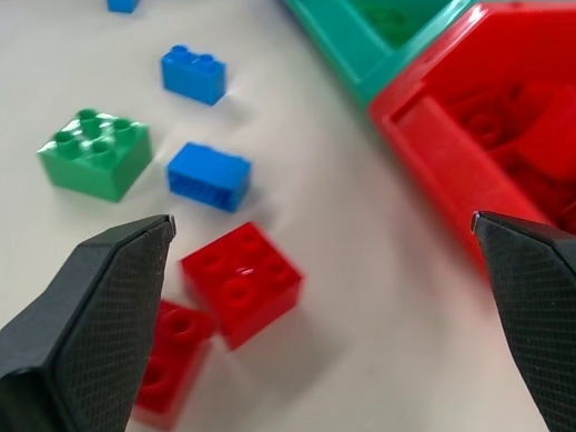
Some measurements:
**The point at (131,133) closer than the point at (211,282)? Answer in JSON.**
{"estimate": false}

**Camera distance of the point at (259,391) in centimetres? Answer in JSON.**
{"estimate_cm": 14.5}

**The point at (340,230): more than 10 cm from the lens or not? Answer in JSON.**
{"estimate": true}

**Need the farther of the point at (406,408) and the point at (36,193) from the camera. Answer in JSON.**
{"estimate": "point at (36,193)"}

